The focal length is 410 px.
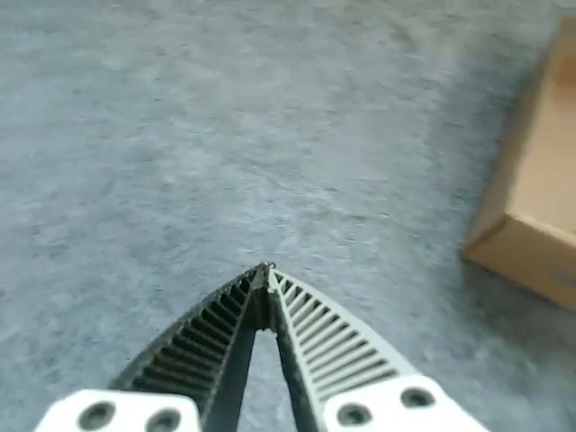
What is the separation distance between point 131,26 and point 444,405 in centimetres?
30.2

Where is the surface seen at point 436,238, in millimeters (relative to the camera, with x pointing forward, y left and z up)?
(217, -79, -11)

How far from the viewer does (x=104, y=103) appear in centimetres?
25.4

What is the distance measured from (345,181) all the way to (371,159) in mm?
22

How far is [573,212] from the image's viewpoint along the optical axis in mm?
223

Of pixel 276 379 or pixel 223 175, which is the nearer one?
pixel 276 379

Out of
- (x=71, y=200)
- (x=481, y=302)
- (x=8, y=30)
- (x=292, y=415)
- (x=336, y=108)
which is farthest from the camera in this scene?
(x=8, y=30)

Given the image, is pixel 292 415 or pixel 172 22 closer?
pixel 292 415

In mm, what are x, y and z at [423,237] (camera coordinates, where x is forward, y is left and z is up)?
(217, -72, -11)

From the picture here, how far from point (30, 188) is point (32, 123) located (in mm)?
46

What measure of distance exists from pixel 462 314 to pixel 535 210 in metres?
0.076

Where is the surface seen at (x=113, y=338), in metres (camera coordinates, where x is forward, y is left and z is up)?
(0.193, 0.082, -0.058)

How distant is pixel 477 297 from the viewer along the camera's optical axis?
0.668 feet

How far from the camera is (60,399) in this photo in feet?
0.594

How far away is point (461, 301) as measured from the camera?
0.203 meters

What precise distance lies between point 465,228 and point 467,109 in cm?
8.4

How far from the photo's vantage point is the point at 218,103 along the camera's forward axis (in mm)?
255

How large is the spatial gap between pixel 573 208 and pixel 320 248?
142 millimetres

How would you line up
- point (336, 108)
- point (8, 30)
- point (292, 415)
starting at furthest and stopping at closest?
1. point (8, 30)
2. point (336, 108)
3. point (292, 415)

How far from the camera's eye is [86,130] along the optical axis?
24.5cm

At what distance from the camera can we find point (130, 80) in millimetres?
263

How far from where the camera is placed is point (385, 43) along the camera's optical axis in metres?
0.280

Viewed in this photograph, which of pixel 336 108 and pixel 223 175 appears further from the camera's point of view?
pixel 336 108
